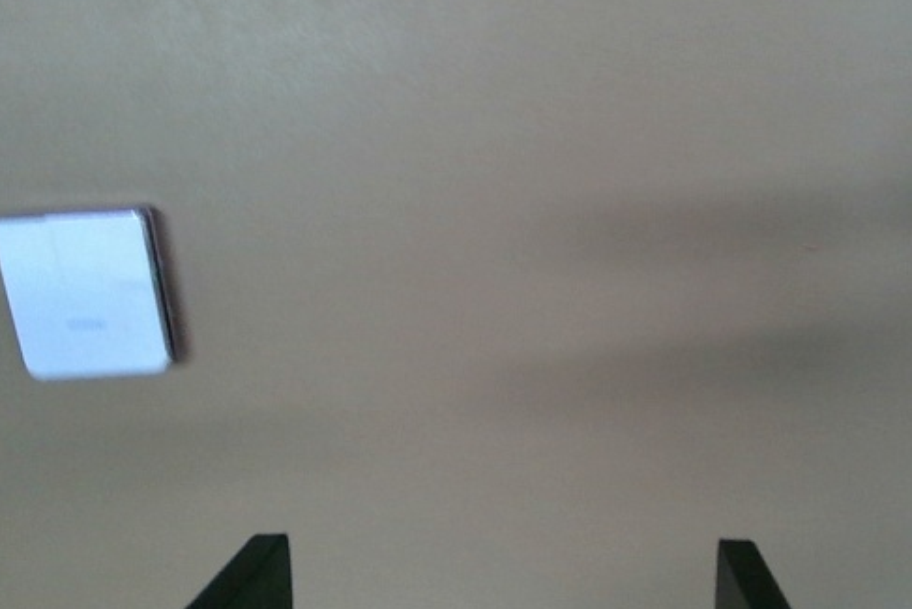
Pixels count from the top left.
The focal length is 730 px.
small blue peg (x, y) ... not in the image
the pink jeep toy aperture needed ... no pink jeep toy in view
